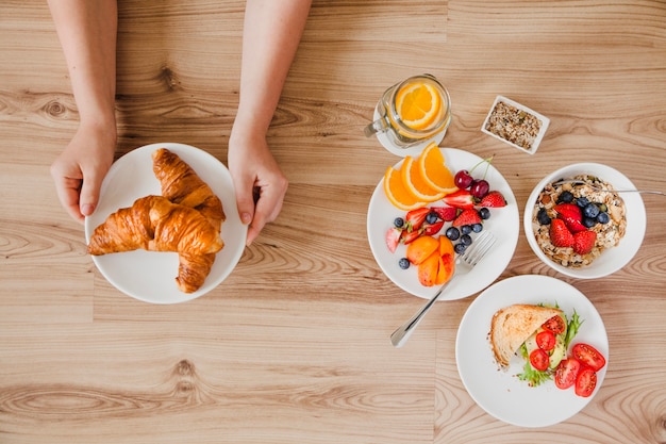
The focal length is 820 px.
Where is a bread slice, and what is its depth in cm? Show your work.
Pixel: (516, 328)
Endpoints: (493, 348), (547, 307)
Span in the image = √((547 - 493)² + (348 - 307)²) = 68 px
Actual span ≈ 9.1 cm
Distance from the camera = focal length × actual span / span in the image = 820 × 9.1 / 68 = 109.7 cm
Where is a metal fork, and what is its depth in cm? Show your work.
Pixel: (459, 270)
Endpoints: (393, 344), (492, 233)
Span in the image = √((492 - 393)² + (344 - 233)²) = 149 px
Actual span ≈ 19.8 cm
Distance from the camera = focal length × actual span / span in the image = 820 × 19.8 / 149 = 109.0 cm
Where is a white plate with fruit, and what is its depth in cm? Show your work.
Pixel: (443, 206)
Endpoints: (368, 240), (515, 199)
Span in the image = √((515 - 368)² + (240 - 199)²) = 153 px
Actual span ≈ 20.4 cm
Distance from the camera = focal length × actual span / span in the image = 820 × 20.4 / 153 = 109.3 cm
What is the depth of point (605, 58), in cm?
114.9
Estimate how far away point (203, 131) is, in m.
1.135
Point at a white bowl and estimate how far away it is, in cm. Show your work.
Pixel: (608, 255)
Endpoints: (548, 175), (631, 259)
Span in the image = √((631 - 548)² + (259 - 175)²) = 118 px
Actual span ≈ 15.6 cm
Distance from the camera = focal length × actual span / span in the image = 820 × 15.6 / 118 = 108.4 cm
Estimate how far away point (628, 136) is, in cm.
114.5
